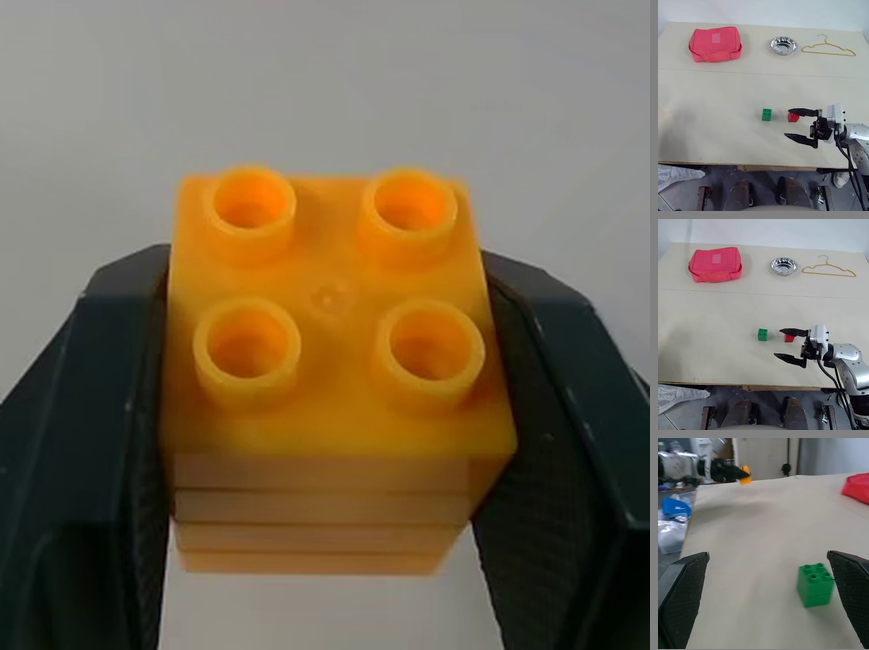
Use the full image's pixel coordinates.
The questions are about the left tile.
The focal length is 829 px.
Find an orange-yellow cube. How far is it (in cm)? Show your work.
Location: (333, 366)
Endpoints: (165, 370), (502, 370)
Apparent size = 502 − 165 = 337 px
Physical size ≈ 3.1 cm
Distance from the camera = focal length × physical size / apparent size = 829 × 3.1 / 337 = 7.6 cm
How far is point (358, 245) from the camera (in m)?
0.09
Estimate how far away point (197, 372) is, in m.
0.07
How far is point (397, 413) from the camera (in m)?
0.07
